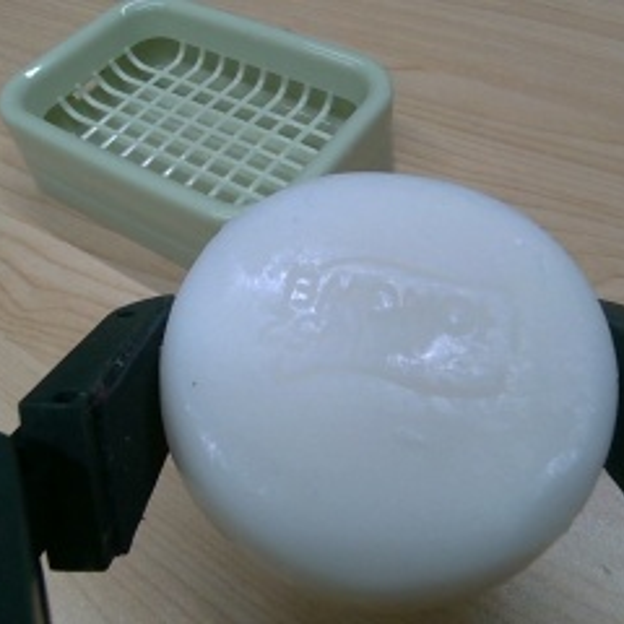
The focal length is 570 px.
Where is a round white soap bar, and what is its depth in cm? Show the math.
Pixel: (391, 378)
Edge pixels: (162, 390), (614, 390)
Size in the image = 614 - 162 = 452 px
Actual size ≈ 6.0 cm
Depth = focal length * actual size / size in the image = 570 * 6.0 / 452 = 7.6 cm
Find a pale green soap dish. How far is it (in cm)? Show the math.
Pixel: (188, 110)
Edge pixels: (43, 188), (336, 47)
Size in the image = sqrt((336 - 43)^2 + (188 - 47)^2) = 325 px
Actual size ≈ 11.4 cm
Depth = focal length * actual size / size in the image = 570 * 11.4 / 325 = 20.0 cm
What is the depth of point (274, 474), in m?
0.069
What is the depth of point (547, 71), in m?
0.233
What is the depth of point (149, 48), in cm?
22.4
